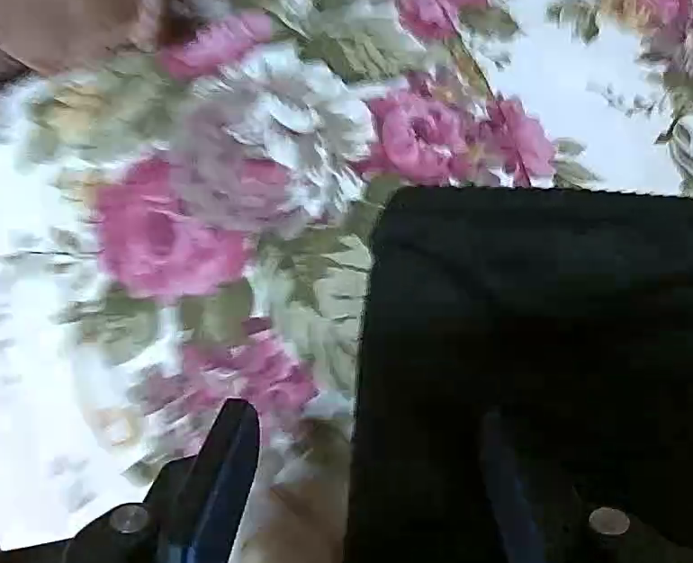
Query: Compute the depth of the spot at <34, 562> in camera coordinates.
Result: 7.5 centimetres
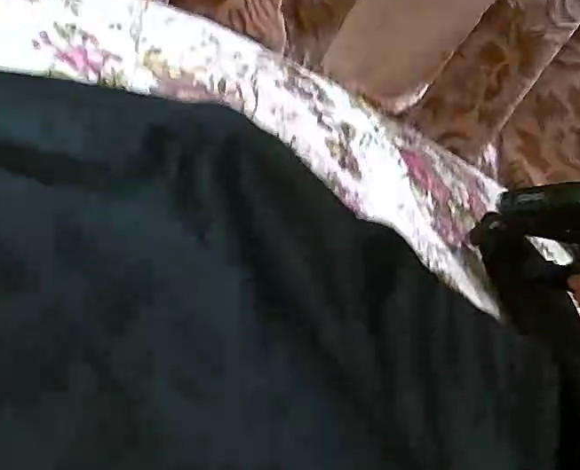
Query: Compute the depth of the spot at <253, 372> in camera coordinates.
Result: 18.0 centimetres
